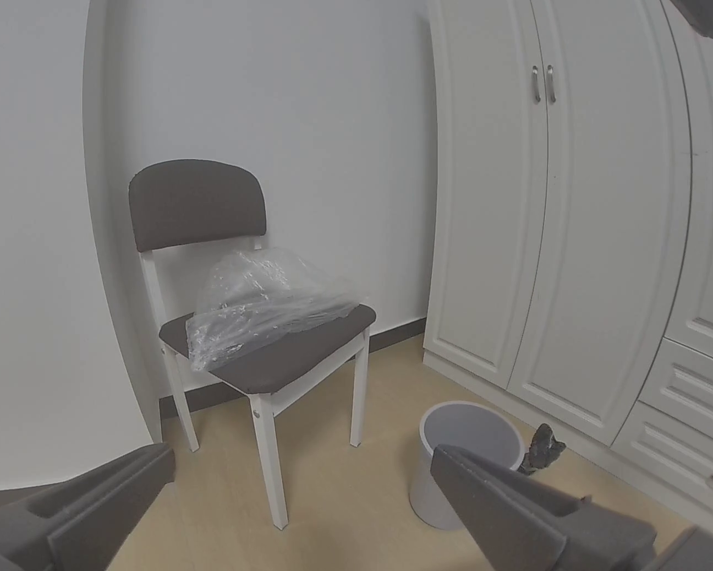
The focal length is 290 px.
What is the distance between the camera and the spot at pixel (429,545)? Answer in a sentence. I'd say 48.5cm.
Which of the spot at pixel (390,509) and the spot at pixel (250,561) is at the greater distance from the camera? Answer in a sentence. The spot at pixel (390,509) is further.
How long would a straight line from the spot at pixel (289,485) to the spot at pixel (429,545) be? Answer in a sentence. I'd say 37.9cm.
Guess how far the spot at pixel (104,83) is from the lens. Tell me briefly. Somewhere near 47.6cm.
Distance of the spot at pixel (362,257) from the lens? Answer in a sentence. It's about 116.9cm away.
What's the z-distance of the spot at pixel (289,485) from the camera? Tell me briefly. Approximately 62.0cm.
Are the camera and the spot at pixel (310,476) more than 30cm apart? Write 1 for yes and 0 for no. 1
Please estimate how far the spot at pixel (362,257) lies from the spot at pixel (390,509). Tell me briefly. roughly 88.4cm
